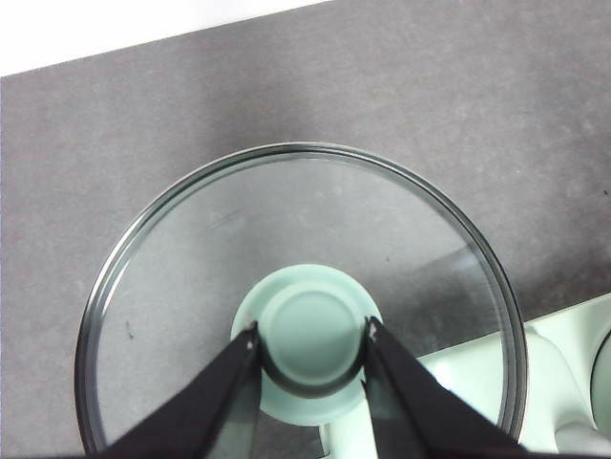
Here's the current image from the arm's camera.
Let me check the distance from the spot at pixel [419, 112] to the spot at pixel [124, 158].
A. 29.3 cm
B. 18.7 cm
A
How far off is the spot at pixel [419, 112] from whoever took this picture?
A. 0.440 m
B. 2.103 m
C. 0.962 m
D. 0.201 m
A
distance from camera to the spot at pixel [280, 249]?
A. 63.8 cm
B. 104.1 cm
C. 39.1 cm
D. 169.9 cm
C
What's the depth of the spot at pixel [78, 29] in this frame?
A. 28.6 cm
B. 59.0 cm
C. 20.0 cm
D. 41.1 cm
D
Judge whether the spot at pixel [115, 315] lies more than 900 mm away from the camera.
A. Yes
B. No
B
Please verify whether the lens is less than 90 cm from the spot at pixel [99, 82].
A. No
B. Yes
B
